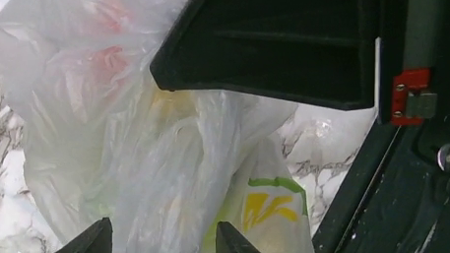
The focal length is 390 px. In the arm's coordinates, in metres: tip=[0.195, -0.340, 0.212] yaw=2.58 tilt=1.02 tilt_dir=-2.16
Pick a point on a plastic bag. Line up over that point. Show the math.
Plastic bag: pixel (152, 158)
Spot straight below the gripper: (163, 231)
Error right in the image ≈ -0.005 m
Error up in the image ≈ 0.030 m
Image right, in the arm's axes = (cos(yaw), sin(yaw)) = (cos(2.58), sin(2.58)) = (-0.846, 0.533)
Image up, in the arm's axes = (-sin(yaw), cos(yaw)) = (-0.533, -0.846)
Move = error right × image right + error up × image up = -0.005 × (-0.846, 0.533) + 0.030 × (-0.533, -0.846) = (-0.012, -0.028) m
Target = tip + move = (0.195, -0.340) + (-0.012, -0.028) = (0.183, -0.368) m
Length of the move = √((-0.012)² + (-0.028)²) = 0.030 m
Already lined up (within 0.02 m)? 0.030 ≥ 0.02, so no
